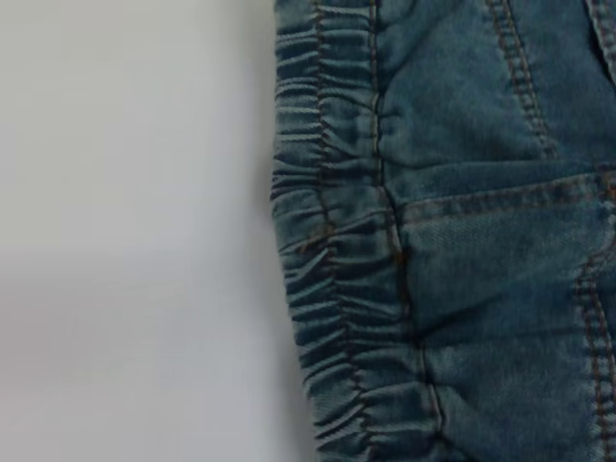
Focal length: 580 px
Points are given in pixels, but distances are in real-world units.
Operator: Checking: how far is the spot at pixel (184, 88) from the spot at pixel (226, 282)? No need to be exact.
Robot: 4 in
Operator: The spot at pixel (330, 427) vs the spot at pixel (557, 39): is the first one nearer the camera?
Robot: yes
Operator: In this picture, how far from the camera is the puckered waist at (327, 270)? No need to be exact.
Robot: 9 in
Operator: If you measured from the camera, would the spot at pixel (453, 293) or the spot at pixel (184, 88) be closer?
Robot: the spot at pixel (453, 293)
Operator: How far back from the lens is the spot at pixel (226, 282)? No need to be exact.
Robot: 9 in
